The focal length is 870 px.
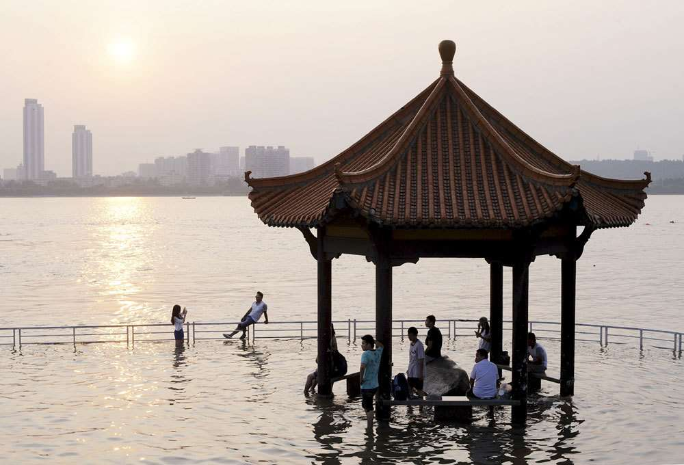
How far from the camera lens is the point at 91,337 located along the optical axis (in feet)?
129

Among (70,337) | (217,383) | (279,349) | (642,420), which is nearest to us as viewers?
(642,420)

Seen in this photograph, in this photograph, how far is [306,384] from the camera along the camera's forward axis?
2011 centimetres

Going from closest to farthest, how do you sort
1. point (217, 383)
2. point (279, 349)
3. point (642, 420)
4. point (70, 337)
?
point (642, 420) < point (217, 383) < point (279, 349) < point (70, 337)

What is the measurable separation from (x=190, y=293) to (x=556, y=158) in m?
51.1

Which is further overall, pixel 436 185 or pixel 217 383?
pixel 217 383

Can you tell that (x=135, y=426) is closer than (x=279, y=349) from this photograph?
Yes

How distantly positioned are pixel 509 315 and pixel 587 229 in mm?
21909

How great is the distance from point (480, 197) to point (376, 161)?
2778mm

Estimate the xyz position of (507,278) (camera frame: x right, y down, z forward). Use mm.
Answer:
(13767, 3848, 72312)

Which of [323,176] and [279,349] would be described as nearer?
[323,176]

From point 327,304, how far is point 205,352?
758cm

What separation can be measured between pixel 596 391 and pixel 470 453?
19.8ft

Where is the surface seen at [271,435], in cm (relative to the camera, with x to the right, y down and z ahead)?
(-137, 398, 1702)

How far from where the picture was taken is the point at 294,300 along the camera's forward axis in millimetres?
62500

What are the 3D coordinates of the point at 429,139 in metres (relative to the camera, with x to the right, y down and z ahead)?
(1.82, -1.94, 18.06)

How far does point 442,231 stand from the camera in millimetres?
16984

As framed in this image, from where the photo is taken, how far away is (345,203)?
1605 centimetres

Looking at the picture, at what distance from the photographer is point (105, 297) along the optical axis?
63.8 m

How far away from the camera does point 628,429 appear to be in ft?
57.0

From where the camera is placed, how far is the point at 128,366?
2380 centimetres

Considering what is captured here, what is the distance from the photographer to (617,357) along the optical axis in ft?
81.9

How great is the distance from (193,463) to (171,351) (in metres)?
10.9
